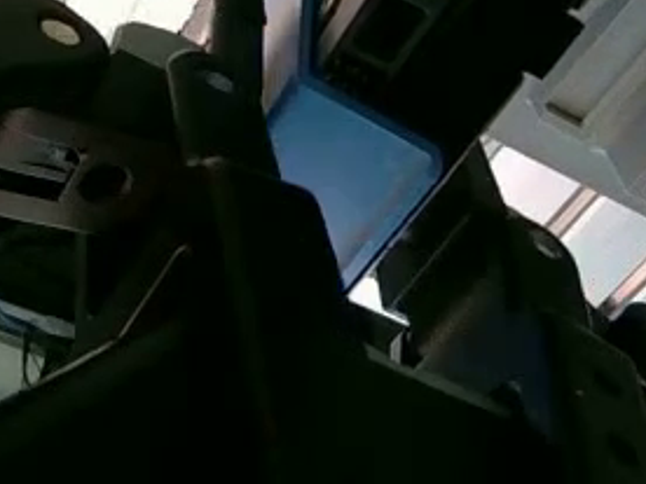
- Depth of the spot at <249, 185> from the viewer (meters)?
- 0.092 meters
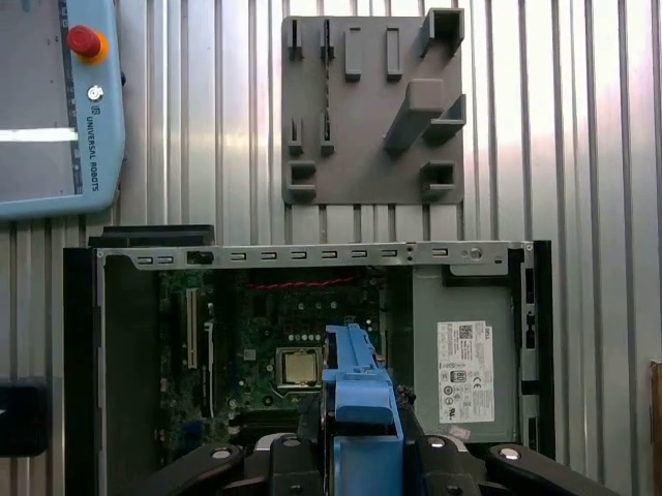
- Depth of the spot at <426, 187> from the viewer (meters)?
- 0.441 meters
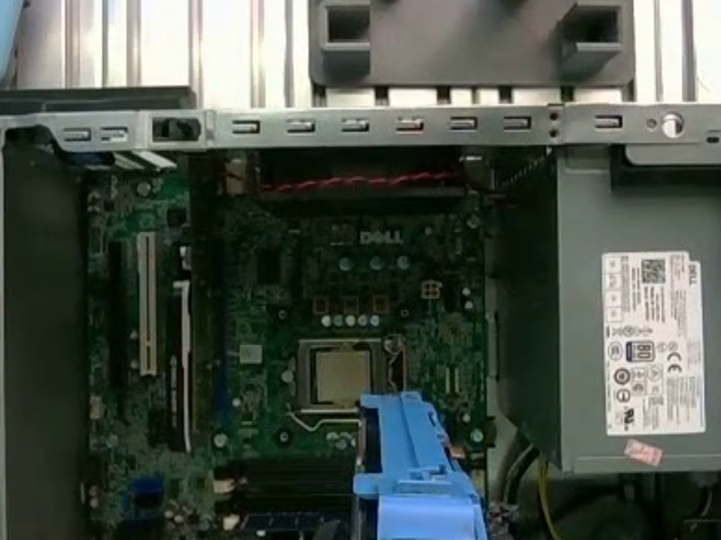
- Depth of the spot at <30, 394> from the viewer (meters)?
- 0.339 meters
